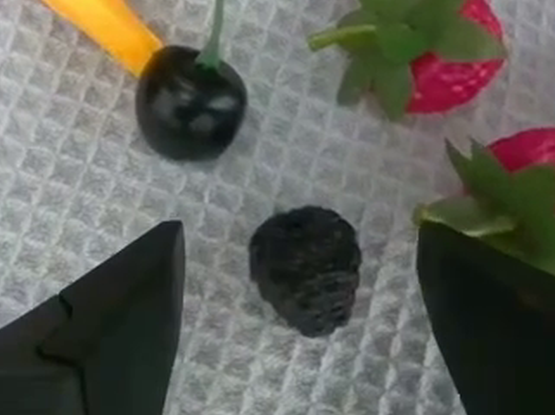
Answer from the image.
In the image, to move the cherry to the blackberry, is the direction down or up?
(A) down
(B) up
A
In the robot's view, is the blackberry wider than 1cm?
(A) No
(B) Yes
B
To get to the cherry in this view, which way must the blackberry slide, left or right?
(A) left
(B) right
A
